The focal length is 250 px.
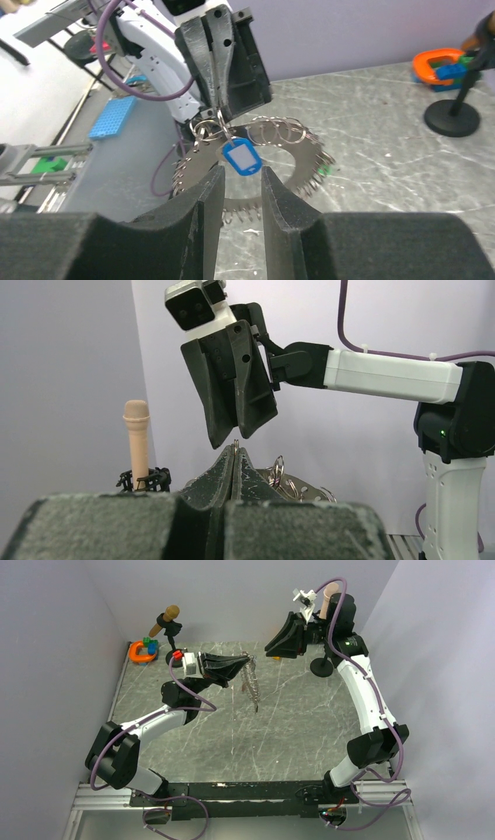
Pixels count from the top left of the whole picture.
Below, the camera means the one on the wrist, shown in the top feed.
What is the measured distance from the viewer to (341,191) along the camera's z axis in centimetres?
57.2

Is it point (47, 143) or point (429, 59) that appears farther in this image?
point (47, 143)

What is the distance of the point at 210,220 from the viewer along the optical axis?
9.7cm

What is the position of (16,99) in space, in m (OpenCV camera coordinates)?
(-1.967, -0.328, 2.088)

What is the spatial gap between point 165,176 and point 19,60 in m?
2.338

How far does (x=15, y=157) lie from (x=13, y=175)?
6.8 centimetres

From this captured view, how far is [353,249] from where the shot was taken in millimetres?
30

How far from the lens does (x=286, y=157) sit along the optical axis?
667mm

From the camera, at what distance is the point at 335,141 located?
2.155 ft

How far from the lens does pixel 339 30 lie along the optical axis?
74.9 centimetres

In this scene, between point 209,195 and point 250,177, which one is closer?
point 209,195

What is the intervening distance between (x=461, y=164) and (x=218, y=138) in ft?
1.937

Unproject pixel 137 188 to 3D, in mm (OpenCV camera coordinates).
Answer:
(-333, 143, 732)

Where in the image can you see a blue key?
[240,157]

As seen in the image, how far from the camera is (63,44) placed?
203.6 cm

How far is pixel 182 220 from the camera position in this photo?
2.74 inches

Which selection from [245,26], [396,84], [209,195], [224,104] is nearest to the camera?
[209,195]

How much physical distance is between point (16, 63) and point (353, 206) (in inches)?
110.53
